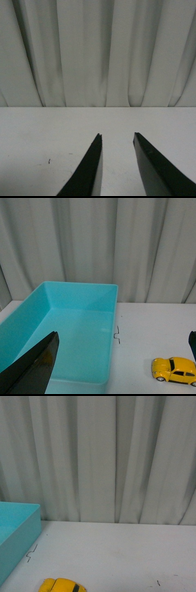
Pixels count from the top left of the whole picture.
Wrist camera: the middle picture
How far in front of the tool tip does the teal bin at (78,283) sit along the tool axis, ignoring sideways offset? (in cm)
38.6 centimetres or so.
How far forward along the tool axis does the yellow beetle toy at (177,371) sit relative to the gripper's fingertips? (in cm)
12.9 centimetres in the pointing direction.
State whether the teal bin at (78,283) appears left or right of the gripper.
Left!
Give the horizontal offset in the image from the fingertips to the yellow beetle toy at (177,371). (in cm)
13.3 centimetres to the right.
